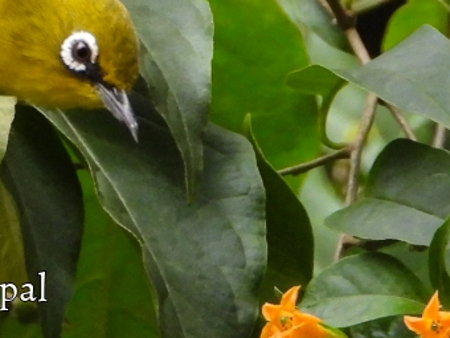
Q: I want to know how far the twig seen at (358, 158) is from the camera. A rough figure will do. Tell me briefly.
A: The camera is 30 cm from the twig seen at (358, 158).
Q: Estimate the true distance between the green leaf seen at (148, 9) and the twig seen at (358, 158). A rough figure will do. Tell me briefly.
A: My estimate is 6 cm.
